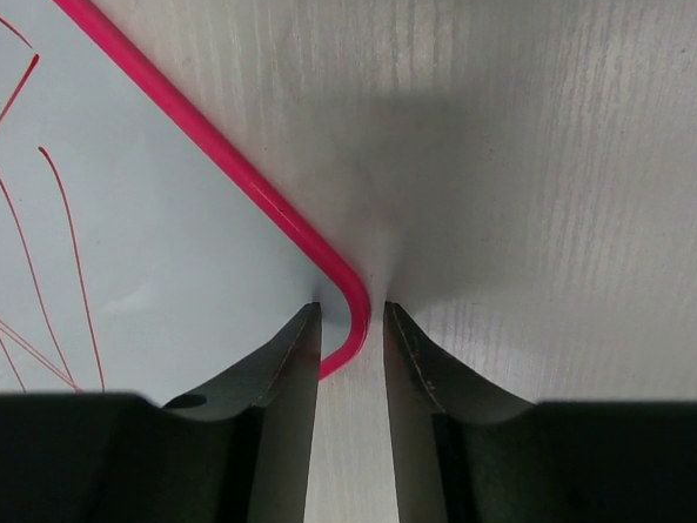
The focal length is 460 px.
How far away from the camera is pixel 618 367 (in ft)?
0.450

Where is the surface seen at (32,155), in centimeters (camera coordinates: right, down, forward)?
(-10.9, -3.6, 15.8)

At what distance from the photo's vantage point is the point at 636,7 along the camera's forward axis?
9.7 centimetres

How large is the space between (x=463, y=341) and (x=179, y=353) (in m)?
0.112

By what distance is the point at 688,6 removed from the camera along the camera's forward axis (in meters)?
0.096

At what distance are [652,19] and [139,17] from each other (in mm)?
128

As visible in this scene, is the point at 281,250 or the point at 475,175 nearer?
the point at 475,175

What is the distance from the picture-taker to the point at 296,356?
10.0 cm

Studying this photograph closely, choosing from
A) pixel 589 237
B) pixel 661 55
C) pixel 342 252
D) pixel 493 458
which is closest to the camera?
pixel 493 458

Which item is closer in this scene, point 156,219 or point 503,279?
point 503,279

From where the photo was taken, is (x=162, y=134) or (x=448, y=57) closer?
(x=448, y=57)

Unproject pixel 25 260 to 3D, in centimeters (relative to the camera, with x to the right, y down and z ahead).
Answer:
(-12.9, 0.0, 18.3)

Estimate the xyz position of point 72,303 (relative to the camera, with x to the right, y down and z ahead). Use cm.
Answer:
(-11.3, 1.7, 18.7)

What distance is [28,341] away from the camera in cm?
20.7

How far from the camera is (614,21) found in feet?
0.325

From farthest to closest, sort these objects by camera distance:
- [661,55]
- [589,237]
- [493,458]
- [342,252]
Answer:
[342,252] > [589,237] > [661,55] > [493,458]

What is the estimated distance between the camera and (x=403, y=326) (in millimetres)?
121

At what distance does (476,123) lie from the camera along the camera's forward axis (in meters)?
0.115

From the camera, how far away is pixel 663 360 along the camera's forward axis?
132 millimetres

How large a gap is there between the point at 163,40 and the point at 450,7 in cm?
7.8

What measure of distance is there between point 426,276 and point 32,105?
0.138 m

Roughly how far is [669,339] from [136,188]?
0.170m

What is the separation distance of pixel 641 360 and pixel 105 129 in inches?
7.06
